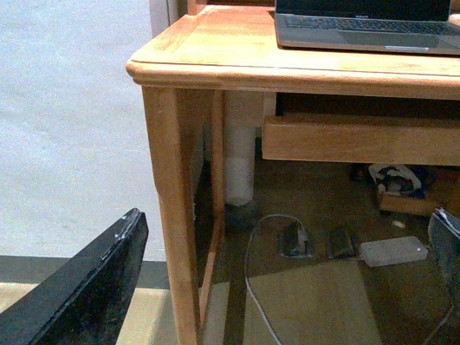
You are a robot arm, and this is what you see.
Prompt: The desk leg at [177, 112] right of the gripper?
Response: Nope.

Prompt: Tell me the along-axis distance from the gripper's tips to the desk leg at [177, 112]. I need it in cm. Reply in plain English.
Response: About 28.8 cm, forward only.

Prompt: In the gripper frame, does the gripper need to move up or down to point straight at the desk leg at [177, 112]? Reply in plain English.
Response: Move down.

